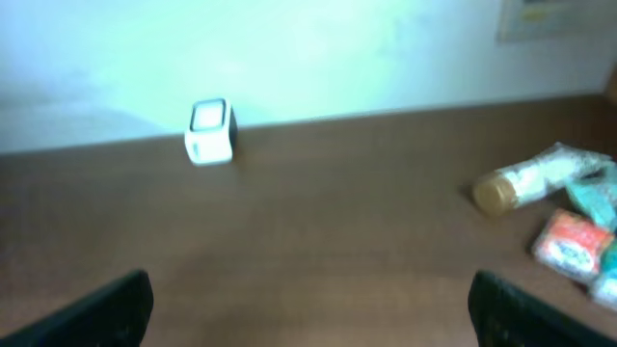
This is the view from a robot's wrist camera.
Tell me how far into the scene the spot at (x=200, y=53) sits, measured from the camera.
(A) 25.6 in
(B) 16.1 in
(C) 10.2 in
(A) 25.6 in
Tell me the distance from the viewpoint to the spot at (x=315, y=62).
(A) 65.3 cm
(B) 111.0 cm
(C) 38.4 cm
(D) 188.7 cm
(A) 65.3 cm
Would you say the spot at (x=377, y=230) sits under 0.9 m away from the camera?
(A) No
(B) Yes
(B) Yes
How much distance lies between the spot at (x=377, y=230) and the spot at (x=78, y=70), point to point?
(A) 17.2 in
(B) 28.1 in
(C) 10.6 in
(B) 28.1 in
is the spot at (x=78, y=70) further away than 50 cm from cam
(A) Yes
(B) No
(A) Yes
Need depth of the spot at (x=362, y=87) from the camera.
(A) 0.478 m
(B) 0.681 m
(B) 0.681 m
